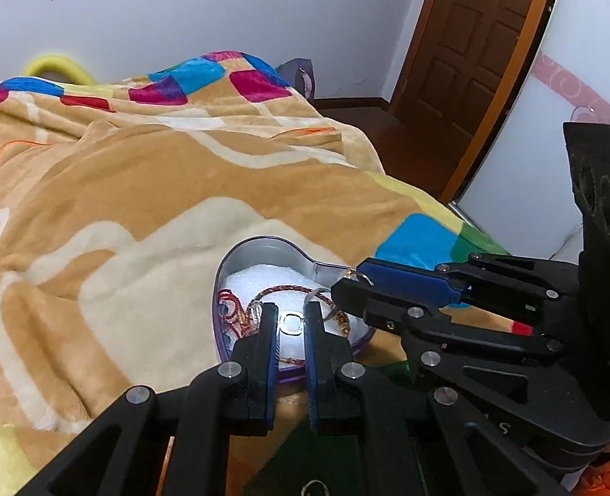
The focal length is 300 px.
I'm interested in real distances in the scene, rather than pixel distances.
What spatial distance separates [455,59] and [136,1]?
171.1 cm

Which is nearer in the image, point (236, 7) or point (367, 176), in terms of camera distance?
point (367, 176)

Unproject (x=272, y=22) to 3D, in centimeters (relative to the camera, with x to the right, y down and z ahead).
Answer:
(-14.3, -107.2, 113.3)

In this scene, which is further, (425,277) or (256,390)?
(425,277)

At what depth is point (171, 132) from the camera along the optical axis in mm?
262

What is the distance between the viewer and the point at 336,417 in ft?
0.220

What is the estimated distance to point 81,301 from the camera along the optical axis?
15.7 centimetres

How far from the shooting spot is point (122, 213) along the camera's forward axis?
198 mm

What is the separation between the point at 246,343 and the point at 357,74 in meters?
1.998

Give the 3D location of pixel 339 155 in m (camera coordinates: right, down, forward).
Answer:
(0.051, -0.133, 0.418)

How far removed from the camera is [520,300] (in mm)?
119

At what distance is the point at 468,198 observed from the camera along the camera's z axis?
113.4 cm

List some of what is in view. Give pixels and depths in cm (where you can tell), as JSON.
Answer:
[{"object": "wooden door", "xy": [482, 19], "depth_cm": 110.6}, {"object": "tan plush blanket", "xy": [96, 194], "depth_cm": 19.5}, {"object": "small silver ring", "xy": [291, 321]}, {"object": "heart-shaped purple tin", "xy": [227, 263], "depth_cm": 18.1}, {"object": "red braided bracelet", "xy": [287, 288]}]

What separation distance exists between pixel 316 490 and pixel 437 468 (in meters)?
0.099

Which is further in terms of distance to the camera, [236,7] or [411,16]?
[411,16]

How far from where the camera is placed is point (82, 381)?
4.95 inches

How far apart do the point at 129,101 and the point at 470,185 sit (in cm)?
121.8

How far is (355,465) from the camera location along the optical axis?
0.129 meters
